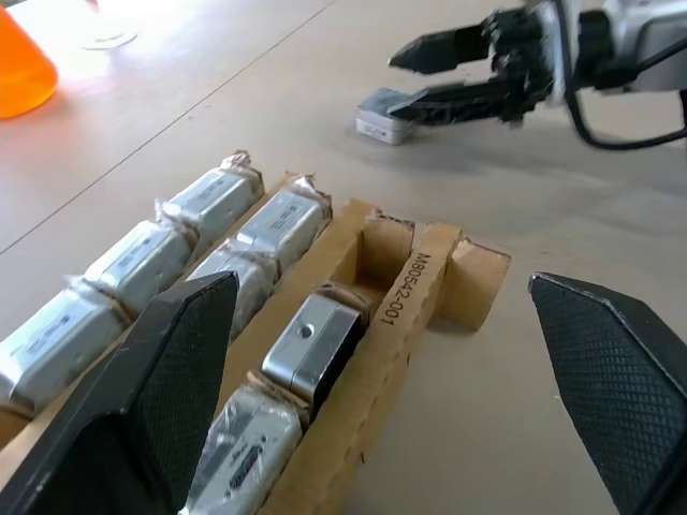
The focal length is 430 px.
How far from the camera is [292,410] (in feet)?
0.446

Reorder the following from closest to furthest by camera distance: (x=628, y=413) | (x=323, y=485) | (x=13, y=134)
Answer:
1. (x=628, y=413)
2. (x=323, y=485)
3. (x=13, y=134)

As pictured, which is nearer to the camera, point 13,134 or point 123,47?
point 13,134

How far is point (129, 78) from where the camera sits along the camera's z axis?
40.9cm

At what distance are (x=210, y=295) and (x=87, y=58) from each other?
19.17 inches

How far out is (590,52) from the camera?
0.814ft

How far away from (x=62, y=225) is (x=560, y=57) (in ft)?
1.065

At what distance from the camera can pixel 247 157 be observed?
0.240 metres

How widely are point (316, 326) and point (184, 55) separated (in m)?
0.403

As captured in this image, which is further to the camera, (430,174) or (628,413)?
(430,174)

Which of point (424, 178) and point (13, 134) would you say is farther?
point (13, 134)

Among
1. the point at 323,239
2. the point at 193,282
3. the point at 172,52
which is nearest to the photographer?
the point at 193,282

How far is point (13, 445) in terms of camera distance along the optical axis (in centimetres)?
14.0

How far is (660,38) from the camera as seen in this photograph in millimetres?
241

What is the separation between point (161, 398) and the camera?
62mm

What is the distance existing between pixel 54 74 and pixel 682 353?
488 millimetres

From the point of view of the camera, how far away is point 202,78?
1.322 ft

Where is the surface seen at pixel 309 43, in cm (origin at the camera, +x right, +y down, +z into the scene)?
(-3.6, -22.9, 44.7)

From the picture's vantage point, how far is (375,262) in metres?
0.213

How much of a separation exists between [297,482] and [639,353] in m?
0.099

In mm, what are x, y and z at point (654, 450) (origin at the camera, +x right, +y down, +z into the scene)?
(46, 28, 61)

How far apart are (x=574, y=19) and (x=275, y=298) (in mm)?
235

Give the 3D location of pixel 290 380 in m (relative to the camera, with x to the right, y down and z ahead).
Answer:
(-0.018, 0.041, 0.141)
